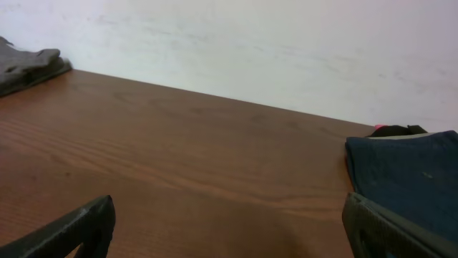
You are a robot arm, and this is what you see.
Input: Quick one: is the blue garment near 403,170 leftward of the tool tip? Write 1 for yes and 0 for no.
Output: 0
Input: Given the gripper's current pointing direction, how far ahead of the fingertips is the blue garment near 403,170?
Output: 24.1 cm along the approach axis.
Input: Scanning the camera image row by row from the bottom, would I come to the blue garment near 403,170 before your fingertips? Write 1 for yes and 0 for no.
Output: 0.
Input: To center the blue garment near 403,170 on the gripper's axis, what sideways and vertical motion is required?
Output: The gripper should go 28.4 cm right and 14.7 cm down.
